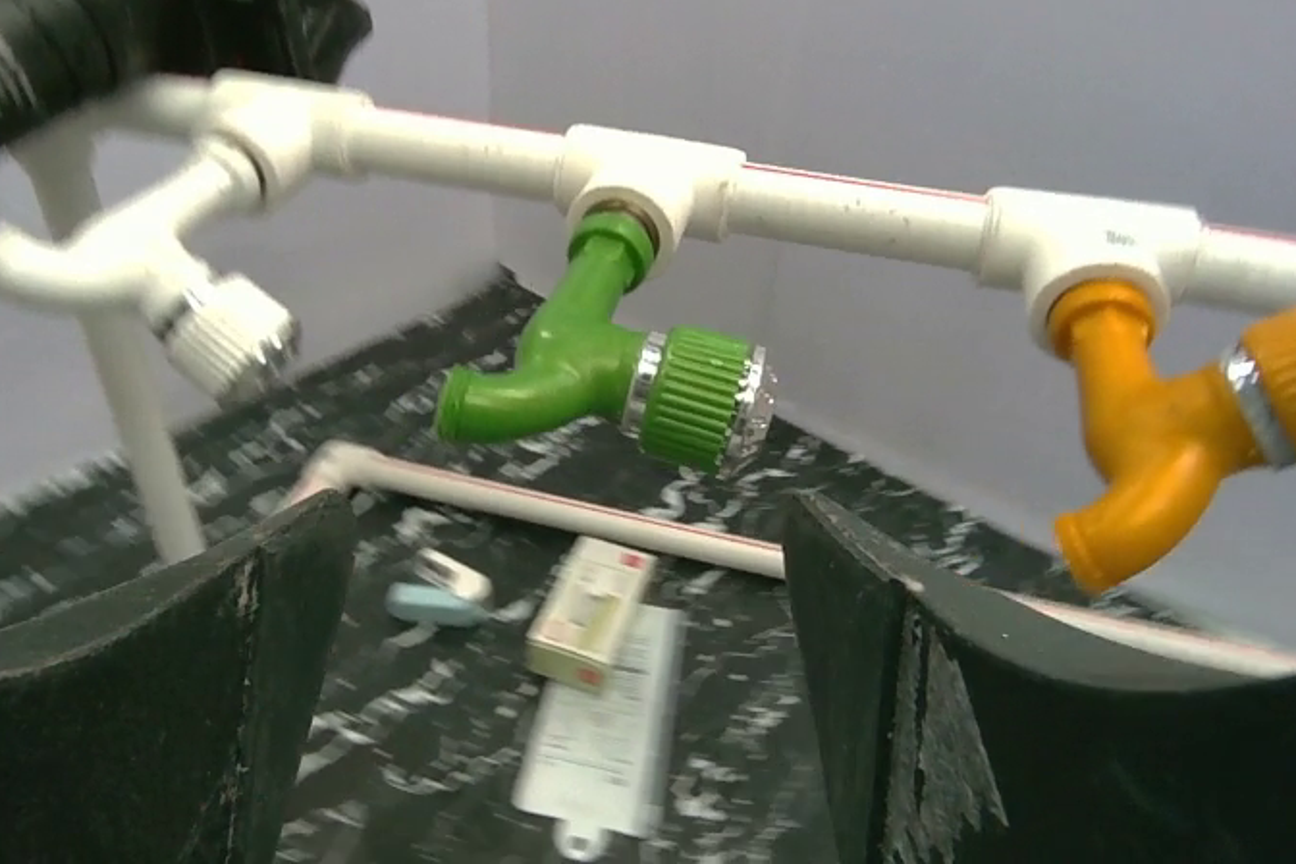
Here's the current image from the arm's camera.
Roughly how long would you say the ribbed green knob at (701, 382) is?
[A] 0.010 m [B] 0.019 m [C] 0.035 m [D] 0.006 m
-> [C] 0.035 m
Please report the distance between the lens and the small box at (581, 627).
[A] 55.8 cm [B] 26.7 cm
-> [A] 55.8 cm
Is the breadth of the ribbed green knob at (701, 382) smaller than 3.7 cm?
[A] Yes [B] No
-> [A] Yes
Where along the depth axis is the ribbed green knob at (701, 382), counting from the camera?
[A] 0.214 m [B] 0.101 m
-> [A] 0.214 m
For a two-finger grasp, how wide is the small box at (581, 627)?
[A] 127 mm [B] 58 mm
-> [B] 58 mm
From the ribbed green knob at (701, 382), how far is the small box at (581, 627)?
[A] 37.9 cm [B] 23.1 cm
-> [A] 37.9 cm
